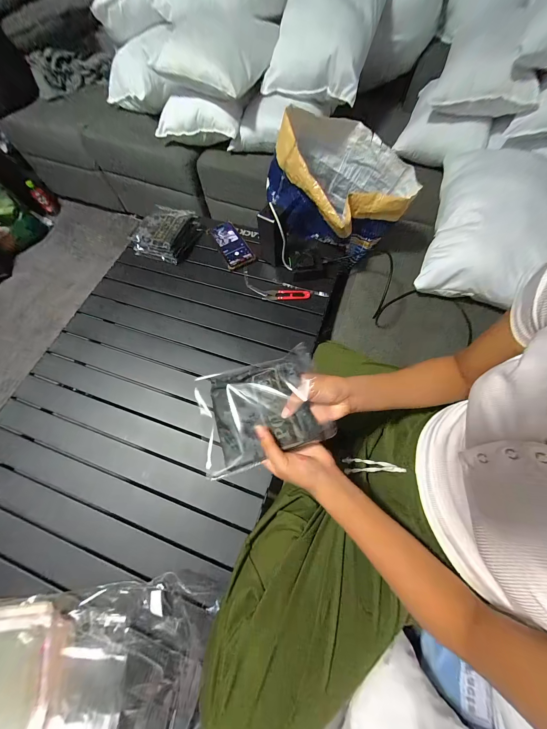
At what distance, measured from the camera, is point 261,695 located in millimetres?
264

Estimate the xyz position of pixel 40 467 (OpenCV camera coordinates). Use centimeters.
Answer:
(-45.1, 20.1, 47.6)

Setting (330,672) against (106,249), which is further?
(106,249)

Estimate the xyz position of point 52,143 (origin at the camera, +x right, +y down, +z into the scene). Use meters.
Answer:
(-1.084, -1.086, 1.207)

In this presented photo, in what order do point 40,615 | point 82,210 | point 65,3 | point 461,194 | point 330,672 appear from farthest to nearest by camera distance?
point 82,210
point 65,3
point 461,194
point 40,615
point 330,672

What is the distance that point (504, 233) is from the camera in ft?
1.787

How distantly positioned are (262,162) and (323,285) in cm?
67.7

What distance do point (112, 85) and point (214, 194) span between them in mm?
624

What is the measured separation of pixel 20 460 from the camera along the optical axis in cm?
48.4

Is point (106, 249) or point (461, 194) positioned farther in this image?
point (106, 249)

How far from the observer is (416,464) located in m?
0.343

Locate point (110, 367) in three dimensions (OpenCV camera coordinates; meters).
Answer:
(-0.371, 0.007, 0.560)

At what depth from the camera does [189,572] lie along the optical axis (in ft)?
1.338

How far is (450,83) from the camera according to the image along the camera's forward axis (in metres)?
0.748

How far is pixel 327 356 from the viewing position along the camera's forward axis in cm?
55.2

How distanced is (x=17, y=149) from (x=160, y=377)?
1687 millimetres

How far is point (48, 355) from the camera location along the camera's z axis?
1.917 feet

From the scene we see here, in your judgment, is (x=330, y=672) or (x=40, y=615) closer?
(x=330, y=672)

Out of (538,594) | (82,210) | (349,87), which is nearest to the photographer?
(538,594)

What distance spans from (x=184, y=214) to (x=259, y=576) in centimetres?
81.8

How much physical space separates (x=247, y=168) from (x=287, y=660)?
131.4 centimetres

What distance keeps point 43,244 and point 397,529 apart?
2.011 m

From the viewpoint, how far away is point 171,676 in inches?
13.38
